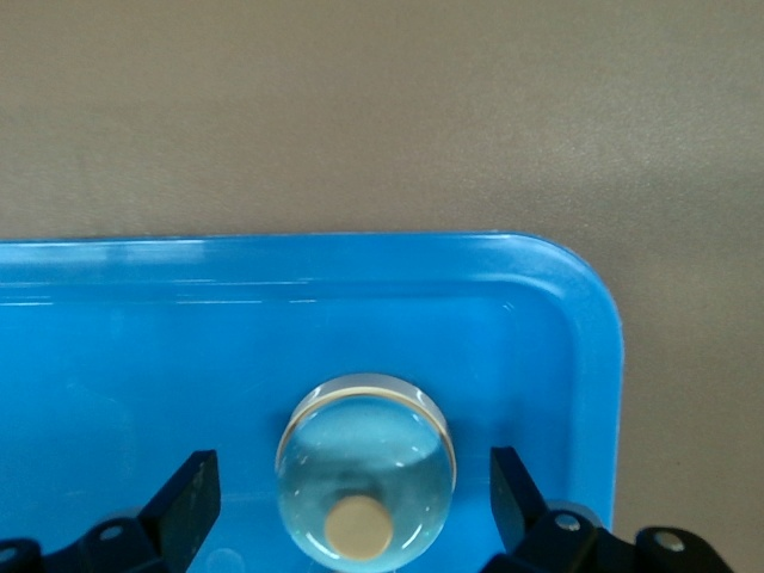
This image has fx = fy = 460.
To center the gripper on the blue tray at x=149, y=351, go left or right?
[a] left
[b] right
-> [a] left
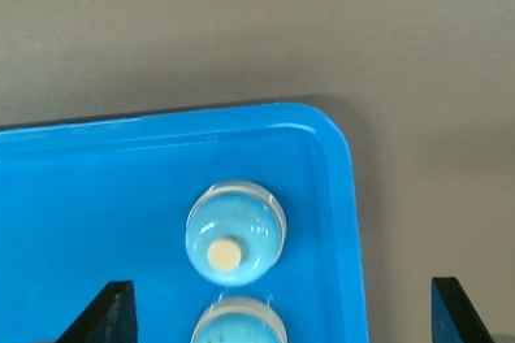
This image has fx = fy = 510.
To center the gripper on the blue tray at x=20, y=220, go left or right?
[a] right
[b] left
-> [b] left
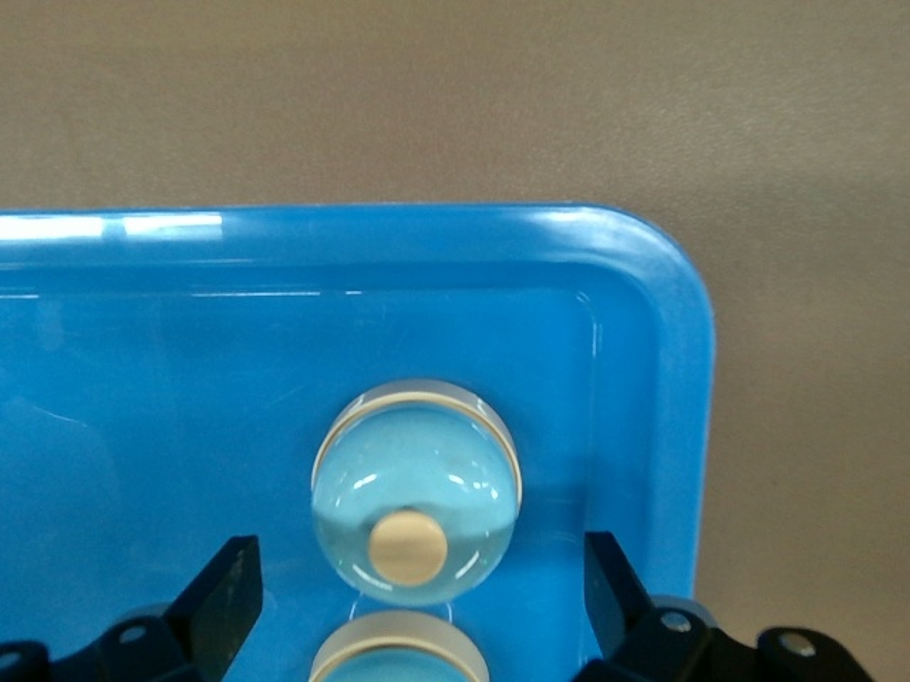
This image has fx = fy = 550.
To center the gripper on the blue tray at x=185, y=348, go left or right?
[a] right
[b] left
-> [b] left
